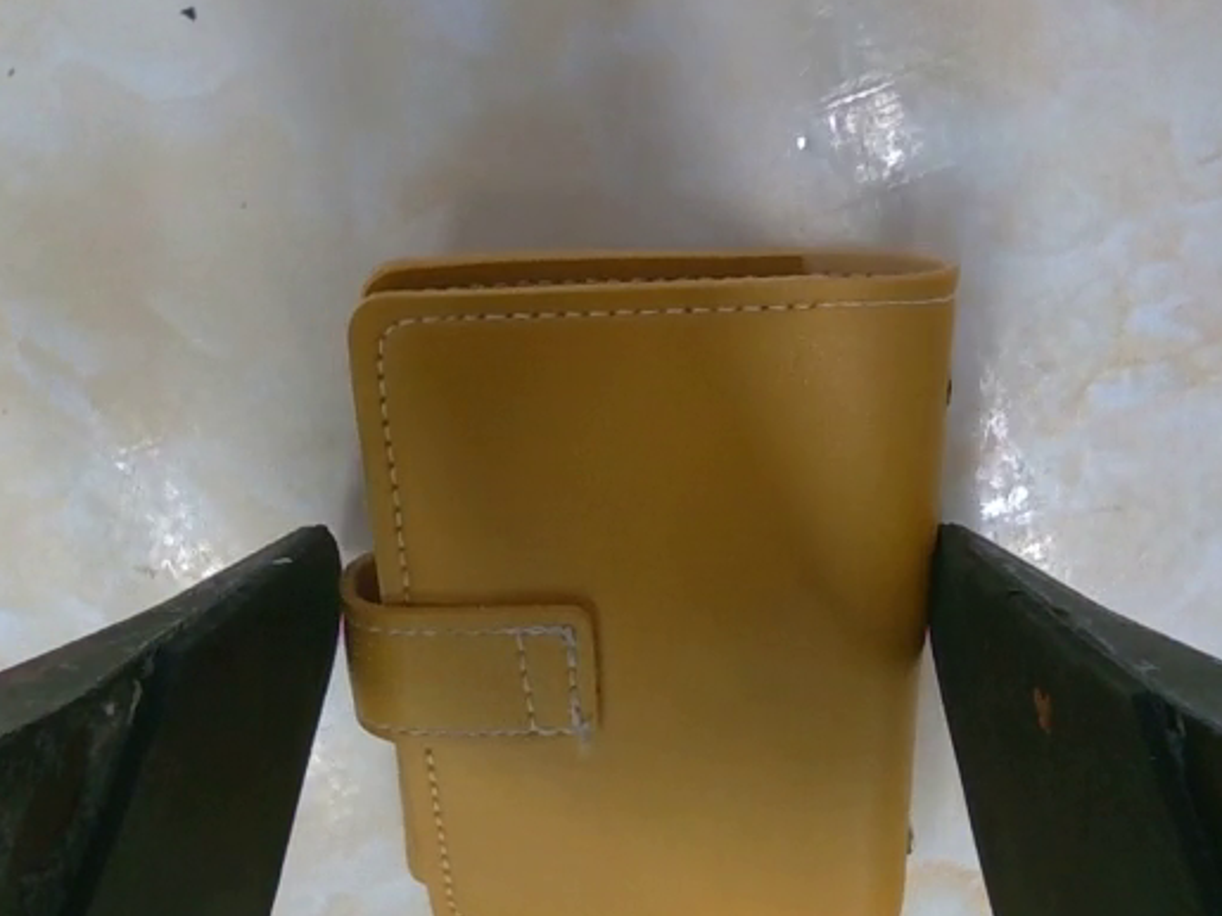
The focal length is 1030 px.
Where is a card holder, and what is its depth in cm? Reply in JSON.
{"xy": [653, 416], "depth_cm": 12.6}
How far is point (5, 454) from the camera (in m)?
0.154
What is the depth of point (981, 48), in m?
0.132
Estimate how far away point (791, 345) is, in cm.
12.2
